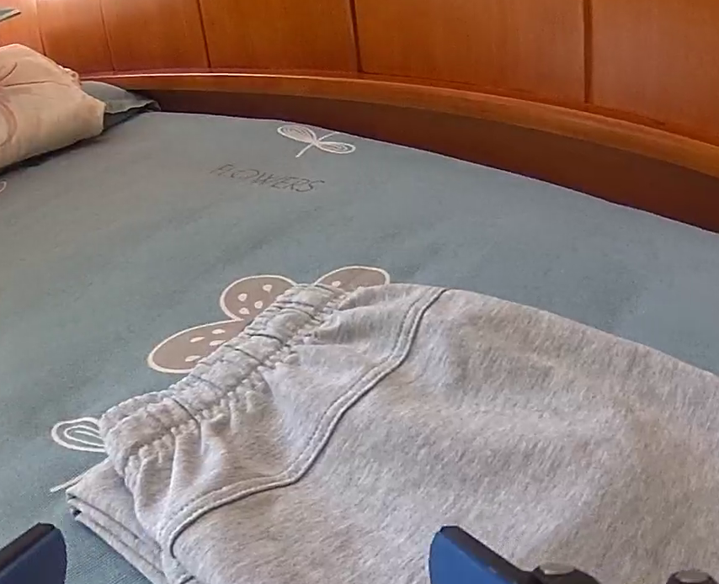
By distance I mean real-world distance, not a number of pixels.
distance from the point at (370, 181) to the point at (538, 519) is roughly forty-one centimetres
The distance between the lens and the point at (29, 205) is sixty-four centimetres.
Between the point at (578, 36) and the point at (538, 519), the one lying at greater depth is the point at (578, 36).
